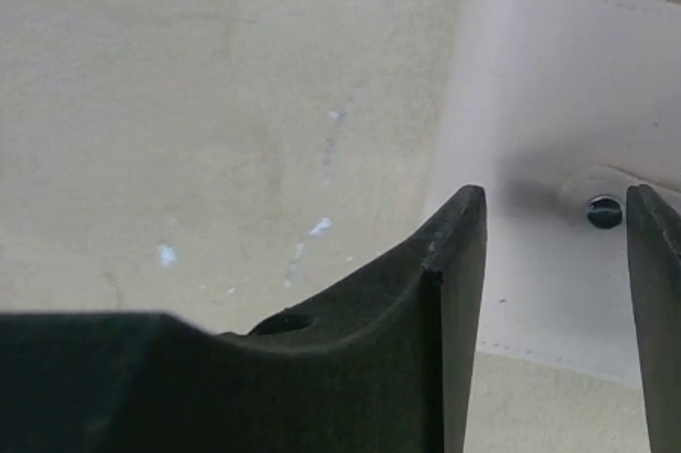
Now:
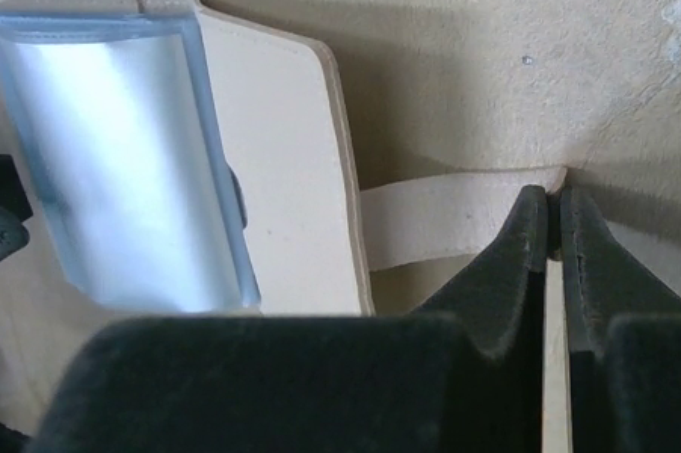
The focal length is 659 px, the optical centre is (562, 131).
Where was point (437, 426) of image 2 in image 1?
on the gripper
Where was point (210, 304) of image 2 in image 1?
out of view
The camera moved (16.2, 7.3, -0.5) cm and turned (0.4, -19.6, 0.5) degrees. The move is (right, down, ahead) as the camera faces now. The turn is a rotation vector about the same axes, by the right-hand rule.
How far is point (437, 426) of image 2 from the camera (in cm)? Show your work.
In image 1: it moves with the camera, so can't triangulate
Estimated depth ≈ 3.3 cm
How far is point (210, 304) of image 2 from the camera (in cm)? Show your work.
In image 1: out of view, so can't triangulate
Estimated depth ≈ 20.1 cm
